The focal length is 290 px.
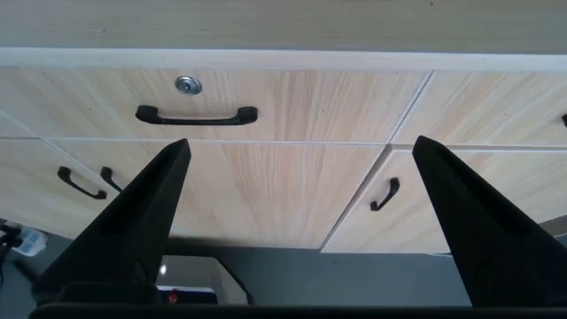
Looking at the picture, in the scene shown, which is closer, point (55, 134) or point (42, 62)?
point (42, 62)

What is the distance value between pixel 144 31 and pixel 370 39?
192 mm

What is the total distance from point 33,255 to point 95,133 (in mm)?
974

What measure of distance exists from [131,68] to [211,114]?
91mm

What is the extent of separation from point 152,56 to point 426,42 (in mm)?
237

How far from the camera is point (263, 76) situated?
270 millimetres

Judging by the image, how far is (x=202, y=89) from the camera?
0.936ft

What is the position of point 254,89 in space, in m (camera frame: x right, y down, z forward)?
(-0.028, -0.070, 0.286)

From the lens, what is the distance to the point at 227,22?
246 mm

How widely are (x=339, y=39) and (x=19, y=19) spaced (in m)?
0.269

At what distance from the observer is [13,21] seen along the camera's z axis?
0.239 m

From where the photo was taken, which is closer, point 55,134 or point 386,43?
point 386,43

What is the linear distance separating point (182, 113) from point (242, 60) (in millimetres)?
107

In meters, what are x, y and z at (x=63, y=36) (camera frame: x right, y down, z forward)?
(-0.180, -0.101, 0.235)

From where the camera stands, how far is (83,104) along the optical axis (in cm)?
30.4

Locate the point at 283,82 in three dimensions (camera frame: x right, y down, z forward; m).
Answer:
(0.000, -0.074, 0.279)

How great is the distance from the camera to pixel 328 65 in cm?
26.1

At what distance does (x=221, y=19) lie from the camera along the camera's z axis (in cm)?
24.6

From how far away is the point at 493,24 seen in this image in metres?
0.260

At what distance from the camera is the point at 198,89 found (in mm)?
285
